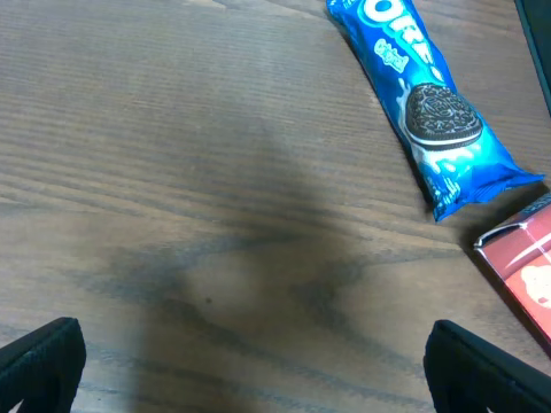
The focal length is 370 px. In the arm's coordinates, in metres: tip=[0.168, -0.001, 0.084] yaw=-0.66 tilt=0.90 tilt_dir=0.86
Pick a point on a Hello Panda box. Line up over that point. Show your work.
Hello Panda box: pixel (549, 250)
Where the gripper would land: (236, 359)
Error right in the image ≈ 0.146 m
Error up in the image ≈ 0.047 m
Image right, in the arm's axes = (cos(yaw), sin(yaw)) = (cos(-0.66), sin(-0.66)) = (0.790, -0.613)
Image up, in the arm's axes = (-sin(yaw), cos(yaw)) = (0.613, 0.790)
Move = error right * image right + error up * image up = 0.146 * (0.790, -0.613) + 0.047 * (0.613, 0.790) = (0.144, -0.052) m
Target = tip + move = (0.168, -0.001) + (0.144, -0.052) = (0.312, -0.053) m
Distance to move = sqrt(0.144^2 + (-0.052)^2) = 0.153 m
Lined up before moving (within 0.02 m)? 0.153 >= 0.02, so no
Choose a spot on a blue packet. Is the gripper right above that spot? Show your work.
Blue packet: pixel (464, 161)
Where the gripper would land: (236, 359)
Error right in the image ≈ 0.118 m
Error up in the image ≈ 0.098 m
Image right, in the arm's axes = (cos(yaw), sin(yaw)) = (cos(-0.66), sin(-0.66)) = (0.790, -0.613)
Image up, in the arm's axes = (-sin(yaw), cos(yaw)) = (0.613, 0.790)
Move = error right * image right + error up * image up = 0.118 * (0.790, -0.613) + 0.098 * (0.613, 0.790) = (0.153, 0.005) m
Target = tip + move = (0.168, -0.001) + (0.153, 0.005) = (0.321, 0.004) m
Distance to move = sqrt(0.153^2 + 0.005^2) = 0.153 m
Lined up (within 0.02 m)? 0.153 >= 0.02, so no
